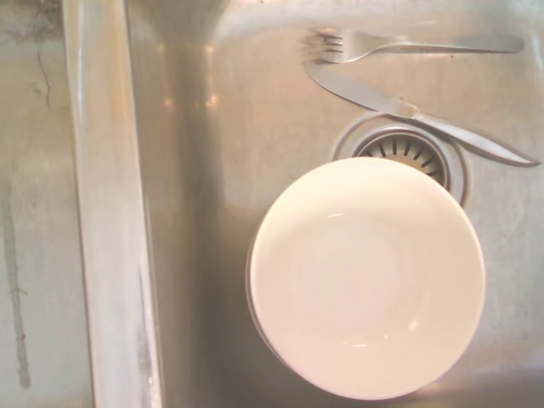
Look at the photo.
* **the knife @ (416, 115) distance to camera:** 45.2 centimeters
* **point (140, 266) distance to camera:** 23.2 centimeters
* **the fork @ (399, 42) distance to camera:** 45.5 centimeters
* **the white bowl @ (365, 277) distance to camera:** 36.7 centimeters
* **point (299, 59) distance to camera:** 44.8 centimeters
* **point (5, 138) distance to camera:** 42.8 centimeters
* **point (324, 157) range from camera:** 44.4 centimeters
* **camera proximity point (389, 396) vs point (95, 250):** Point (95, 250)
